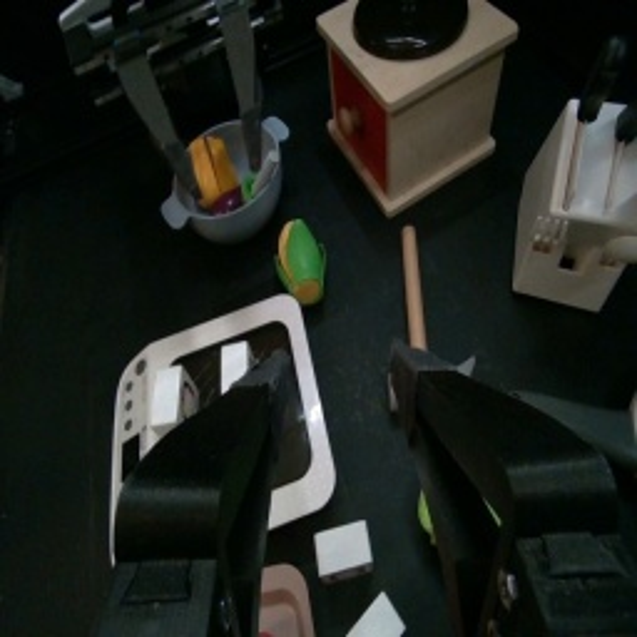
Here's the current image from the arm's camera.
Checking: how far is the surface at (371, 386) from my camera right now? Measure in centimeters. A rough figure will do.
Roughly 34 centimeters.
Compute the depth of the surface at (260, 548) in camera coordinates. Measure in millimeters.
Somewhere near 105 millimeters.
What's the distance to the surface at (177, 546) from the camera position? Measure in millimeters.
Looks like 70 millimeters.
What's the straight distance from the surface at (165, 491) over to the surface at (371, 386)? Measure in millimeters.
Roughly 283 millimeters in a straight line.
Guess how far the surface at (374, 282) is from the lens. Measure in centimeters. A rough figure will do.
Around 39 centimeters.
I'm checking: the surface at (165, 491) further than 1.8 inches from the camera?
yep
